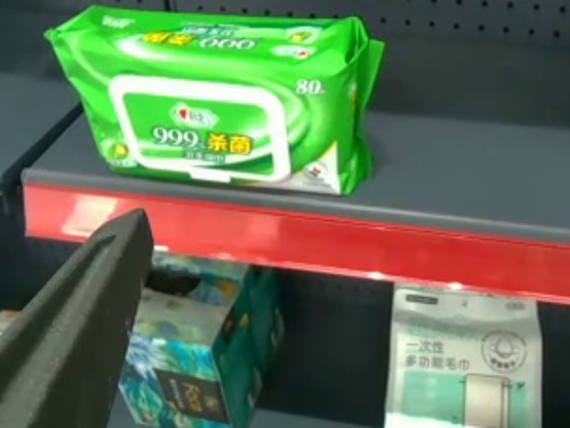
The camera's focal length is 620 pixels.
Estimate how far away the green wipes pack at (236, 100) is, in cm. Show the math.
Actual span ≈ 18.9 cm
Edges: (80, 92), (365, 107)
Span in the image = √((365 − 80)² + (107 − 92)²) = 285 px
Depth = focal length × actual span / span in the image = 620 × 18.9 / 285 = 41.1 cm
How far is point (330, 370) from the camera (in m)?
0.807
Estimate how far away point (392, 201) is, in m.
0.424
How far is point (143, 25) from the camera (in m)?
0.409
